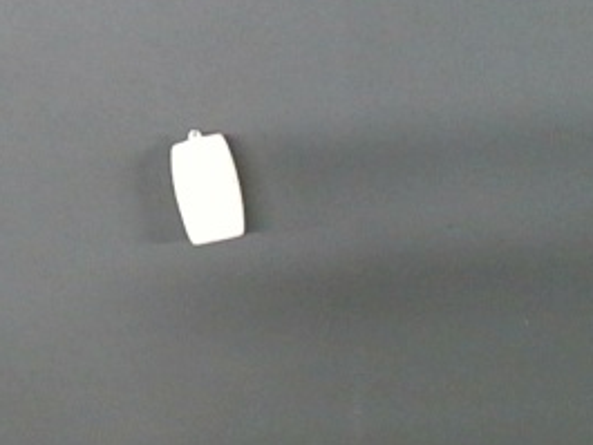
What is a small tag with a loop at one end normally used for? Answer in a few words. Attaching to keys
Estimate the true distance between the white key tag at 209,188 and point 408,191. Measure in millimeters. Leave out the unit. 128
Of the two, point 524,354 and the white key tag at 209,188, which is closest to the camera? white key tag at 209,188
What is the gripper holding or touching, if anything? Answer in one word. Nothing
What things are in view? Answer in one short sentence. A small white tag-like object with a loop at one end lies on a plain grey surface.
what depth is point 16,61 at
Measure in millimeters. Leave out the unit. 508
